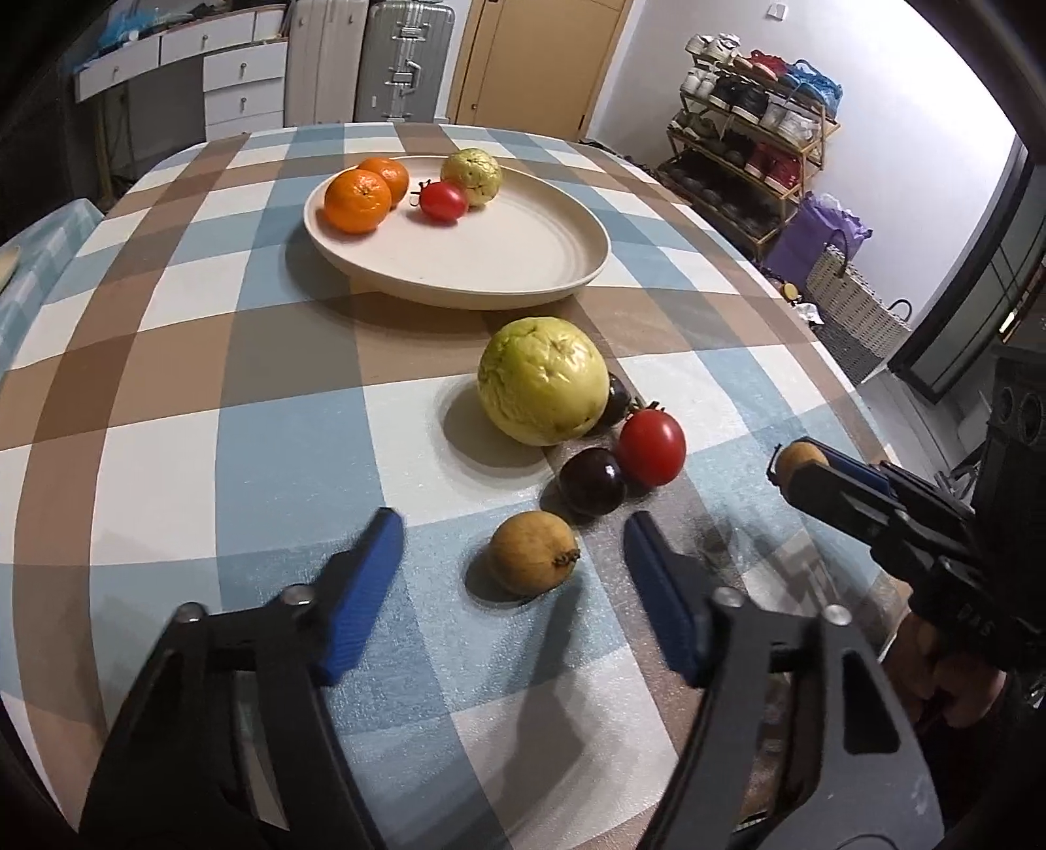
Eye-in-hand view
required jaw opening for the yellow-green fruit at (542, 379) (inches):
1.8
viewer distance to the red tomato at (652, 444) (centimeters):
14.6
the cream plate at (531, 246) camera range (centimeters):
25.9
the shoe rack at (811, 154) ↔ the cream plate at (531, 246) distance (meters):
1.644
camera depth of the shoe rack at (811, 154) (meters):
1.005
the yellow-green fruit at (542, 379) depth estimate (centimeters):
12.9
